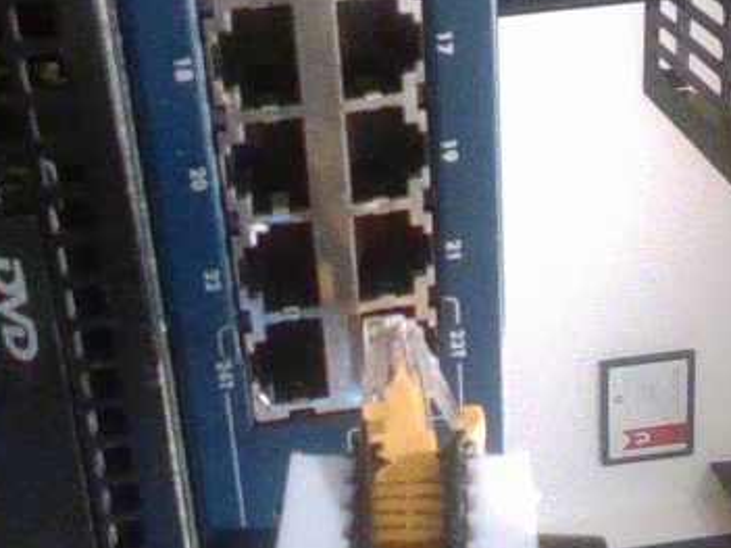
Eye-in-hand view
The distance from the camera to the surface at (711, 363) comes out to 450 cm.
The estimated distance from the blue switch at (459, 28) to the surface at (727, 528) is 503 cm.
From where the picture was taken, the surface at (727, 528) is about 489 cm away.
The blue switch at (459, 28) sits 15 cm from the camera.
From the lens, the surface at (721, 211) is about 413 cm away.
